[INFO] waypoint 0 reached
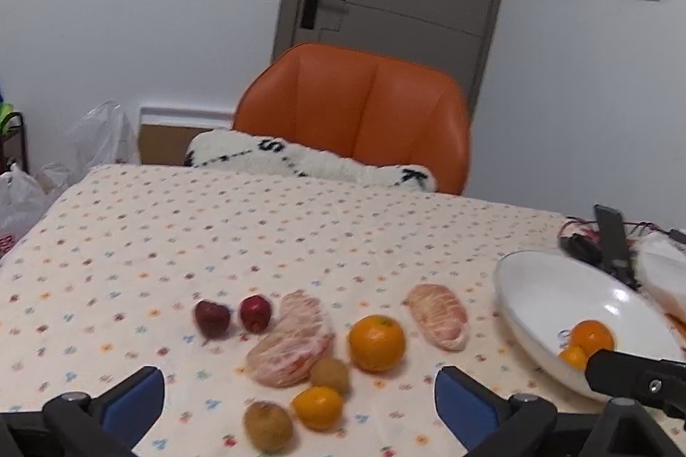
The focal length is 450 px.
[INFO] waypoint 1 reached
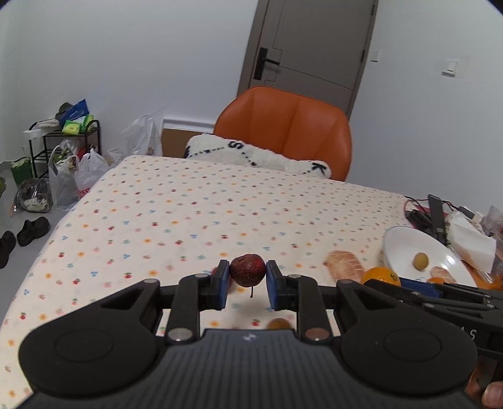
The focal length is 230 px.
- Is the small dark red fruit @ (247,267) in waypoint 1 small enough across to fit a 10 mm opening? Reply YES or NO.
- NO
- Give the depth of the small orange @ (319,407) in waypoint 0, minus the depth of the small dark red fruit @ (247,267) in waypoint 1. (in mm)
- 86 mm
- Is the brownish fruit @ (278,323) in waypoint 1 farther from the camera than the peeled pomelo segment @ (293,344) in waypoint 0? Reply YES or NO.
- NO
